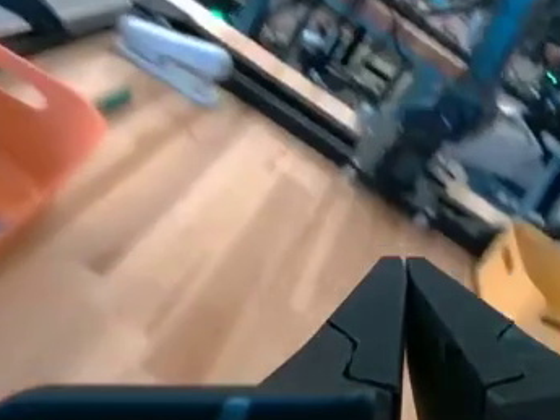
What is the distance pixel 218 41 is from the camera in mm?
696

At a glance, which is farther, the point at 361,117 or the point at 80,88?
the point at 361,117

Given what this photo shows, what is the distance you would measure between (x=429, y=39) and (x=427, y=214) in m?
1.047

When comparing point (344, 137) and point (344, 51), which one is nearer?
point (344, 137)

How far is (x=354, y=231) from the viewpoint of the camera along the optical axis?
1.826 ft

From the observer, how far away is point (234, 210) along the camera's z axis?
48.7 centimetres

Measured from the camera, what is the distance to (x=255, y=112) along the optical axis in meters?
0.640

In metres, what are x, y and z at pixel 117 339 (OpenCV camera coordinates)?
(-0.097, 0.079, 0.343)

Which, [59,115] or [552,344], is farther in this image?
[552,344]

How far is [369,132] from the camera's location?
2.269ft

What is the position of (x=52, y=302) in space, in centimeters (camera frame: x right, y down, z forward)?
(-13.4, 5.5, 34.2)

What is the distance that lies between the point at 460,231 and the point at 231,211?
31.0 cm

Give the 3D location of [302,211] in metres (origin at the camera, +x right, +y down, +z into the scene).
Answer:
(0.025, 0.001, 0.535)

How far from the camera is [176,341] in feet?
1.182

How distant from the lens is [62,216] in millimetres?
393

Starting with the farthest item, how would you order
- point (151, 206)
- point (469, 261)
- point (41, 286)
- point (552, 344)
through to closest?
point (469, 261)
point (552, 344)
point (151, 206)
point (41, 286)

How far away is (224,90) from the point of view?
644mm

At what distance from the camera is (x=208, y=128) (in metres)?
0.563

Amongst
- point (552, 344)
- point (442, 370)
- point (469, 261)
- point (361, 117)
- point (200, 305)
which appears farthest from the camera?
point (361, 117)

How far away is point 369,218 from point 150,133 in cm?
24.7

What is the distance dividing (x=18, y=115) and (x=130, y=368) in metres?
0.183

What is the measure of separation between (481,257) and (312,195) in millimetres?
242

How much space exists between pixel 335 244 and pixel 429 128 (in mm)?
189
